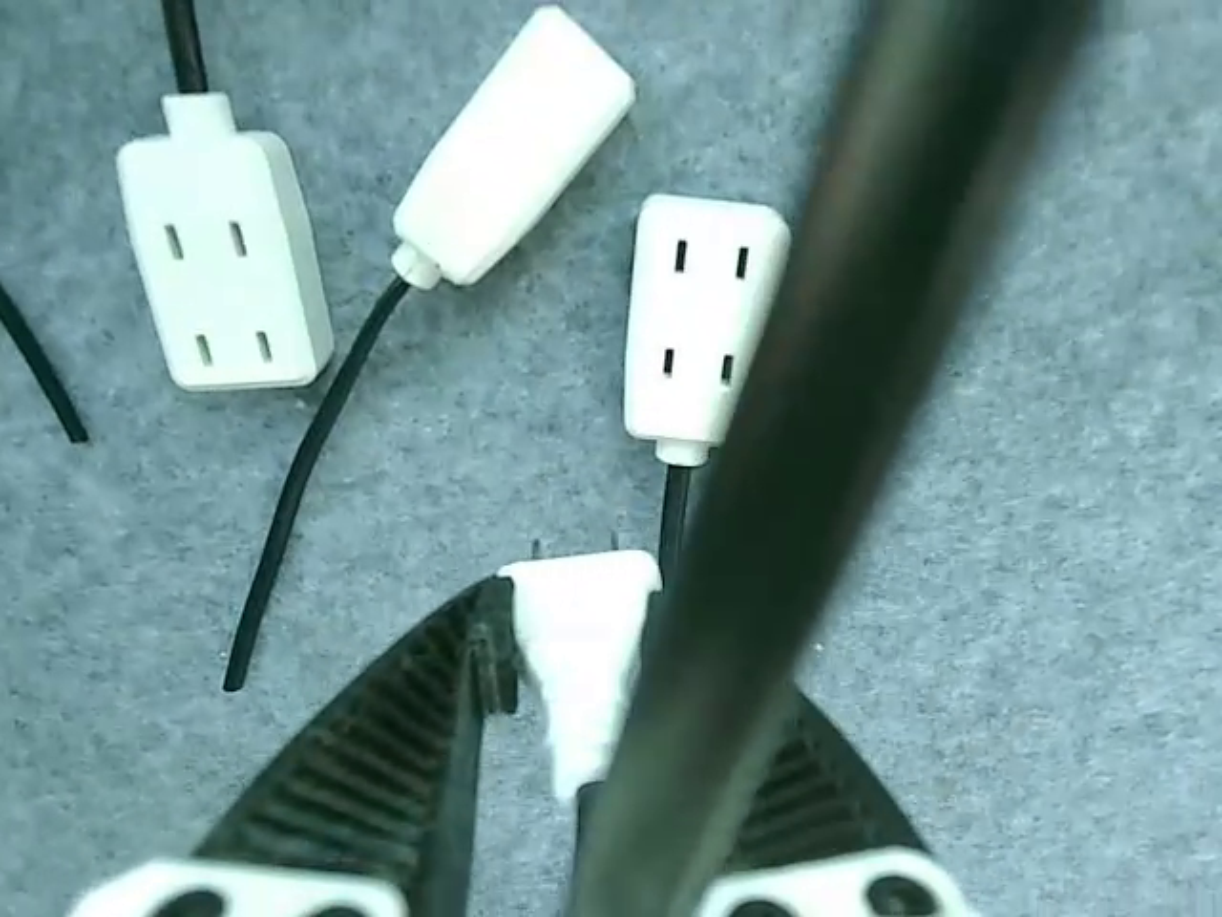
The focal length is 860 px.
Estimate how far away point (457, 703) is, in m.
0.104
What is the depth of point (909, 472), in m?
0.206
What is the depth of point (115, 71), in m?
0.173
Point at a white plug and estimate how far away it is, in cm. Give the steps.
Location: (218, 220)
Endpoints: (186, 95), (259, 386)
Span in the image = sqrt((259 - 186)^2 + (386 - 95)^2) = 300 px
Real span ≈ 5.6 cm
Depth = focal length * real span / span in the image = 860 * 5.6 / 300 = 16.1 cm
